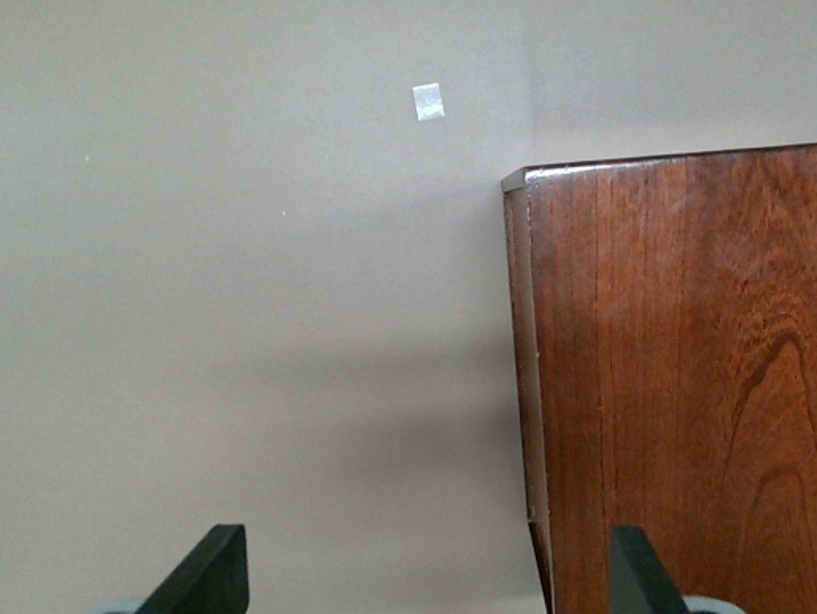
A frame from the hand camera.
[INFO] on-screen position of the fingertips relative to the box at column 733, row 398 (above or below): Below.
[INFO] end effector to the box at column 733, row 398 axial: 0.22 meters.
